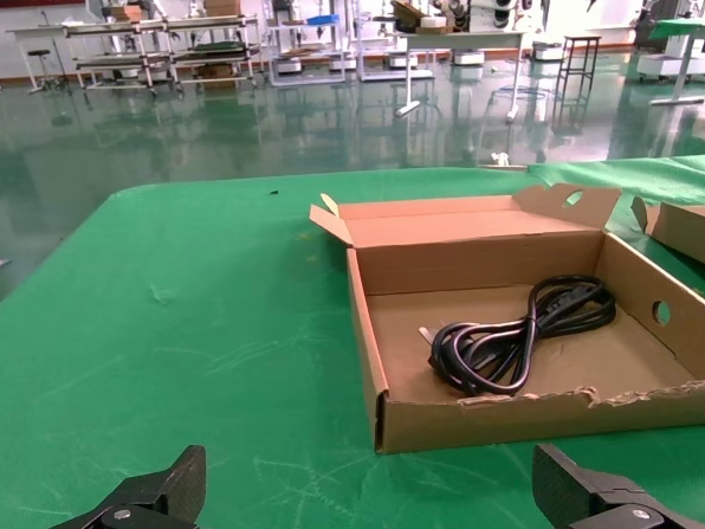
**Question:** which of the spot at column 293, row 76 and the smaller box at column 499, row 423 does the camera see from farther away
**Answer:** The spot at column 293, row 76 is further away.

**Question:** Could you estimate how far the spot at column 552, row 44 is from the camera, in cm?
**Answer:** I'd estimate 453.4cm.

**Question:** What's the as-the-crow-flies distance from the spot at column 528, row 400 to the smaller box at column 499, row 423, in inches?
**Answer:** I get 0.9in.

